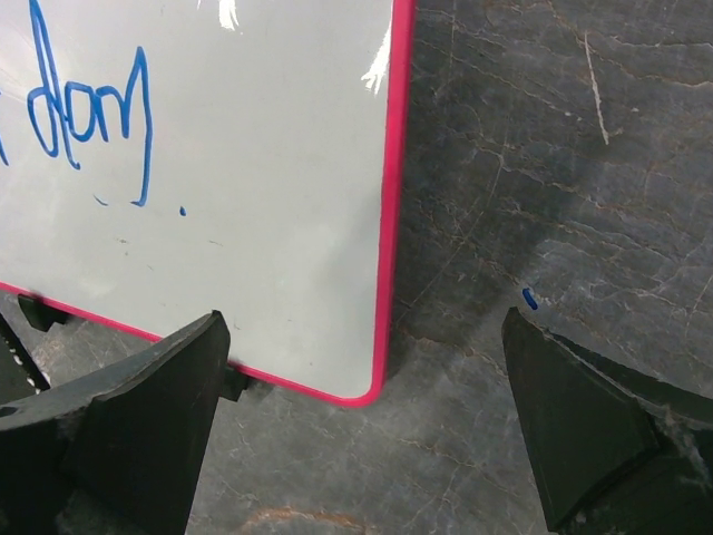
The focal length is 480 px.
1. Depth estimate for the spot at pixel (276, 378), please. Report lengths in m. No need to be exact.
Looks like 0.27 meters.
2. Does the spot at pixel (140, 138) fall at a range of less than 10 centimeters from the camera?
no
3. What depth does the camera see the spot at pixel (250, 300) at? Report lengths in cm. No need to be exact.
24 centimeters.
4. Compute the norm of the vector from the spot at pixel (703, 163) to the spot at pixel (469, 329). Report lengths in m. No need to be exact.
Best guess: 0.15 meters.
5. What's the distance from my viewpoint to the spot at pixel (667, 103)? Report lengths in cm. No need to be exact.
It's roughly 26 centimeters from the lens.
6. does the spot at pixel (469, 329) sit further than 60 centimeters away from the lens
no
